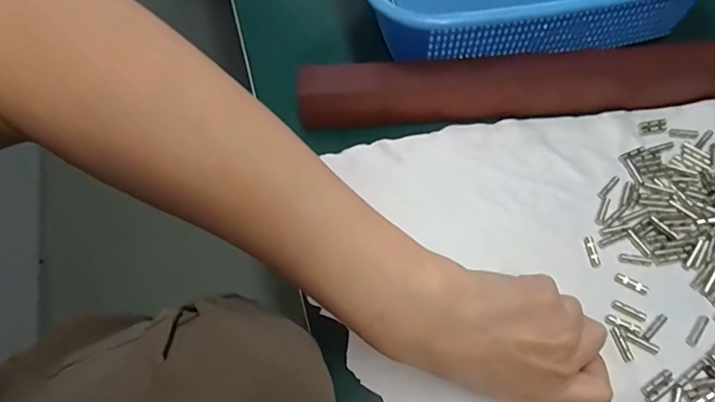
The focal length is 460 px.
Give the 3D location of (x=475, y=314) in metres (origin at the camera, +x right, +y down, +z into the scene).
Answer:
(0.053, 0.050, 0.198)

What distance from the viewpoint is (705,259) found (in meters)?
0.272

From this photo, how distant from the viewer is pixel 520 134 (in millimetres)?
333

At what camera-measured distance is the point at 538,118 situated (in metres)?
0.340

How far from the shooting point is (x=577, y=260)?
0.287 metres

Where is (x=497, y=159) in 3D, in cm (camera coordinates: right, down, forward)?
(10.2, -2.9, 32.6)

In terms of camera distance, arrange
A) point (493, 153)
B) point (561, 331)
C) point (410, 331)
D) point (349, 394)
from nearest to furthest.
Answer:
point (410, 331)
point (561, 331)
point (349, 394)
point (493, 153)

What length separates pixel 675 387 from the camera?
0.784 ft

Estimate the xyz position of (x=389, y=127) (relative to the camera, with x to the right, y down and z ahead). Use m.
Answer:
(0.026, -0.054, 0.347)

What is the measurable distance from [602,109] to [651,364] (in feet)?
0.614

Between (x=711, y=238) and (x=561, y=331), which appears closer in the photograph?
(x=561, y=331)

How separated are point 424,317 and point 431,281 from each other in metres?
0.015

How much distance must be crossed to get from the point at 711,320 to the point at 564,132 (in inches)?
6.14

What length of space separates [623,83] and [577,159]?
6.9cm

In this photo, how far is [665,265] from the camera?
10.88 inches

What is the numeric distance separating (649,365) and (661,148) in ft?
0.523

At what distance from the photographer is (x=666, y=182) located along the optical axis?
302mm

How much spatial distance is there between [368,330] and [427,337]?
0.082 feet

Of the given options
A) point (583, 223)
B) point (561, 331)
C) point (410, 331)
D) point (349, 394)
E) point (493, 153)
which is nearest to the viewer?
point (410, 331)

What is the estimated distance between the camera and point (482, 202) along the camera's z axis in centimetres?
31.6

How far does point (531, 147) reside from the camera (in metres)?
0.326

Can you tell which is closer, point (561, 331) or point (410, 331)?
point (410, 331)
